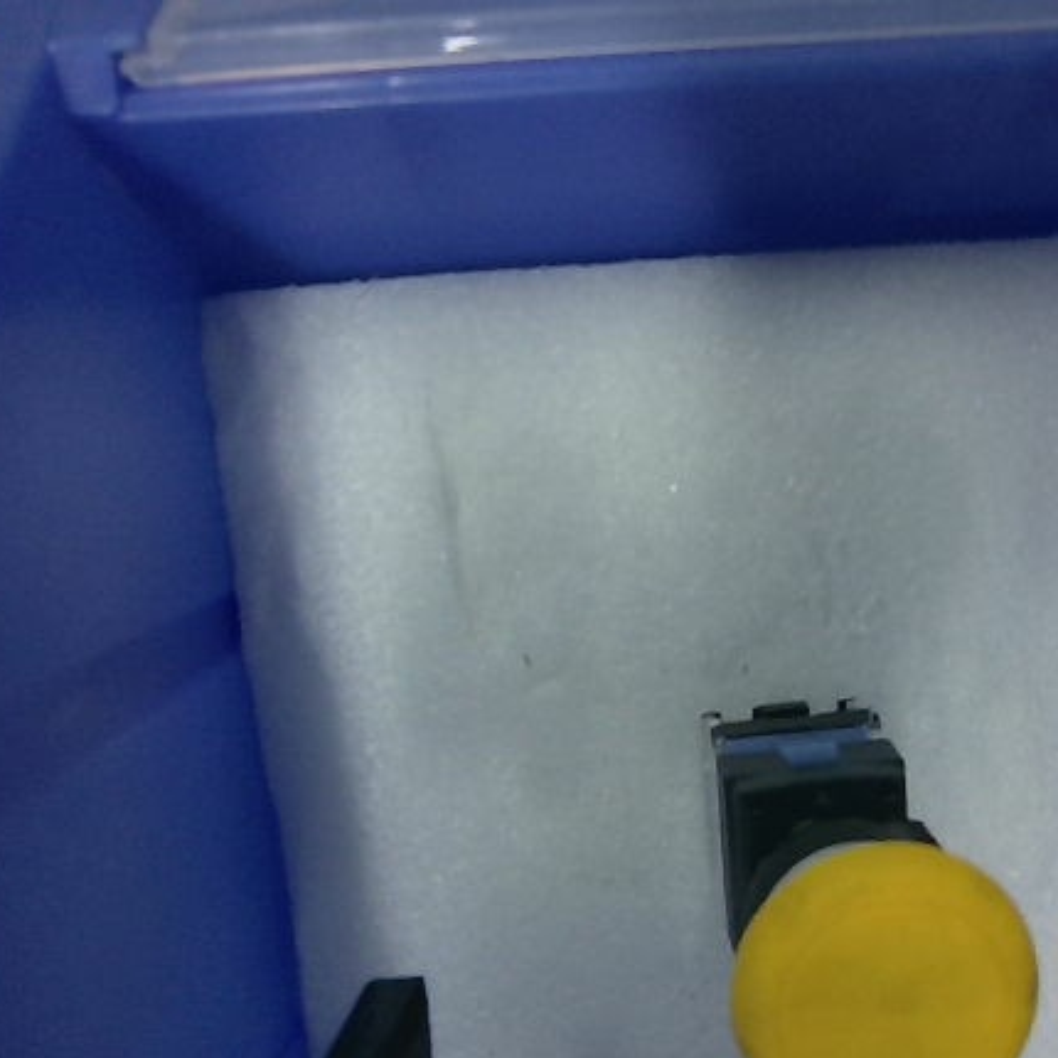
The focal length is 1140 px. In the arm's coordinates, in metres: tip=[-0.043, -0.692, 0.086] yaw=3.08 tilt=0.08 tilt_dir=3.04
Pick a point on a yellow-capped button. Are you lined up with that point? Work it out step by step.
Yellow-capped button: at (884, 992)
Going straight down, the gripper lands at: (769, 1004)
Gap right in the picture ≈ 0.010 m
Gap up in the picture ≈ 0.012 m
Picture right, in the arm's axes = (cos(yaw), sin(yaw)) = (cos(3.08), sin(3.08)) = (-0.998, 0.062)
Picture up, in the arm's axes = (-sin(yaw), cos(yaw)) = (-0.062, -0.998)
Move = gap right * picture right + gap up * picture up = 0.010 * (-0.998, 0.062) + 0.012 * (-0.062, -0.998) = (-0.011, -0.011) m
New position = tip + move = (-0.043, -0.692) + (-0.011, -0.011) = (-0.054, -0.703) m
Distance to move = sqrt((-0.011)^2 + (-0.011)^2) = 0.016 m
Lined up (within 0.02 m)? 0.016 < 0.02, so yes
